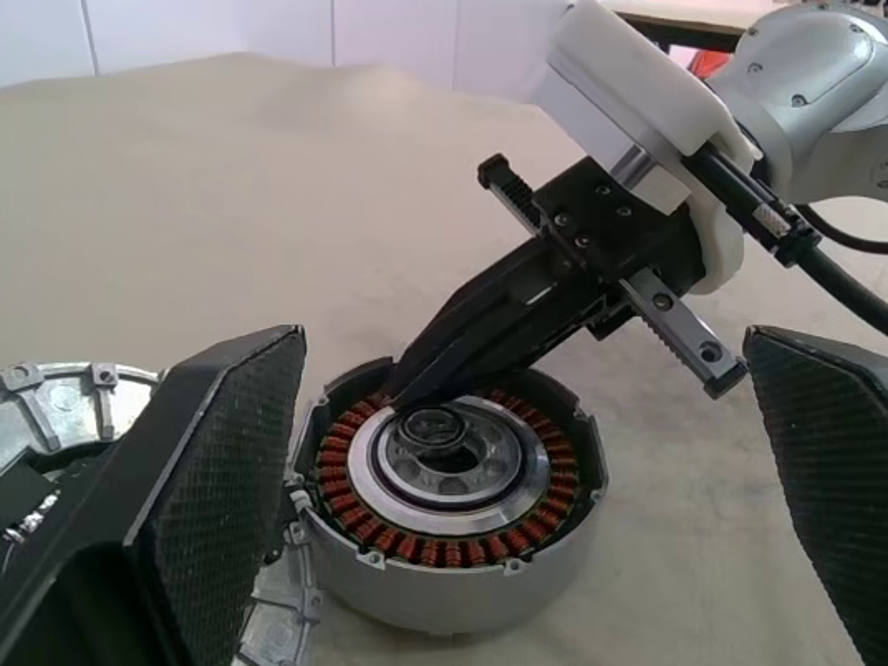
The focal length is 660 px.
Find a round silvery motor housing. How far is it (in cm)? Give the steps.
Pixel: (449, 521)
Opposite edges: (436, 634), (455, 401)
Size in pixels = √((455 - 436)² + (634 - 401)²) = 234 px
Real size ≈ 5.8 cm
Depth = focal length · real size / size in pixels = 660 · 5.8 / 234 = 16.4 cm
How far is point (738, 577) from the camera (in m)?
0.17
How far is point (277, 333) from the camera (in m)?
0.09
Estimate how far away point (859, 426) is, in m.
0.07
